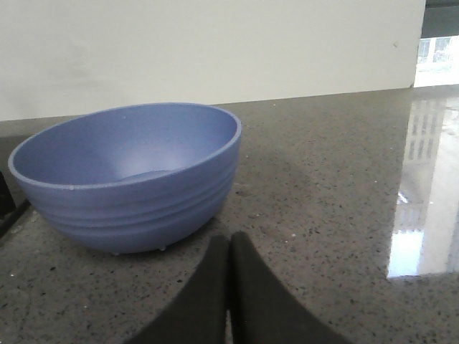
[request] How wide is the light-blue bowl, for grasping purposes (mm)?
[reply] 120
